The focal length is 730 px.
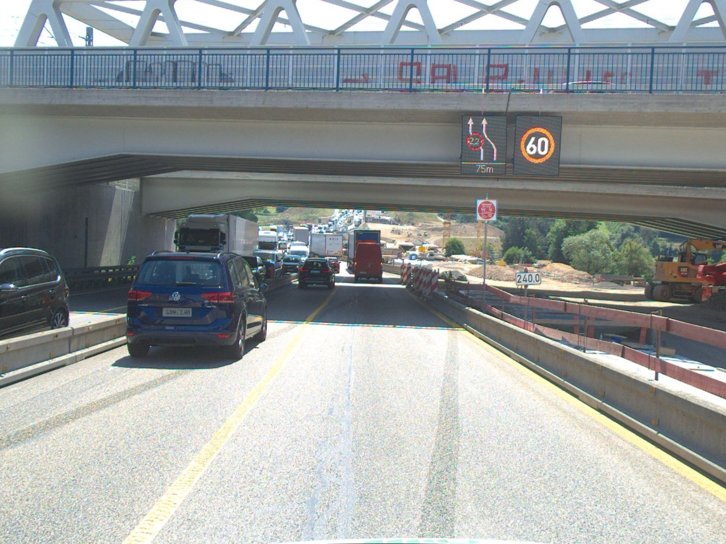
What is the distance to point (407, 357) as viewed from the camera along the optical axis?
12489mm

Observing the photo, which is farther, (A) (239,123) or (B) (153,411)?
(A) (239,123)

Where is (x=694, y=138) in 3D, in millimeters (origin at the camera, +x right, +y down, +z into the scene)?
(9979, -3822, 21756)

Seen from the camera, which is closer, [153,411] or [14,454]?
[14,454]

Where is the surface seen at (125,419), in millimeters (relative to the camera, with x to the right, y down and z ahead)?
(-2314, 1373, 7224)

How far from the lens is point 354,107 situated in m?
22.5

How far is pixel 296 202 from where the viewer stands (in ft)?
197

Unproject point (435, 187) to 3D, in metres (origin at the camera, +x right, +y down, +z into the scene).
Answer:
(5.33, -5.85, 53.25)

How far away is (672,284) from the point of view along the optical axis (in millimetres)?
47078

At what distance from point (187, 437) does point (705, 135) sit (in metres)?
19.9

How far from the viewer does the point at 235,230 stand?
4844cm

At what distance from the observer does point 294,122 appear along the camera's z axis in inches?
960

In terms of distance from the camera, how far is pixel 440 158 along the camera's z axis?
23.5m

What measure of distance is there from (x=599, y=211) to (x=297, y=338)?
4039 centimetres

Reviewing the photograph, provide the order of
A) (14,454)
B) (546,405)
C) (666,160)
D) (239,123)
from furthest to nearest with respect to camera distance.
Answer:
(239,123), (666,160), (546,405), (14,454)

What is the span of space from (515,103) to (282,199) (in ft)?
119

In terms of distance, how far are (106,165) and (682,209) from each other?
3822 cm

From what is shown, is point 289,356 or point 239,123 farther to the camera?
point 239,123

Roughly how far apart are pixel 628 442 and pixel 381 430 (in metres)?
2.28

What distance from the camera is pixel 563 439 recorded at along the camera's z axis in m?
6.70

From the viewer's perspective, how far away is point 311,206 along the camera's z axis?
63571 mm

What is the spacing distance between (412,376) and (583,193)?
43563 mm

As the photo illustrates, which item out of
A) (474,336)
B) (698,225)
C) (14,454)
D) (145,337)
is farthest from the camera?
(698,225)
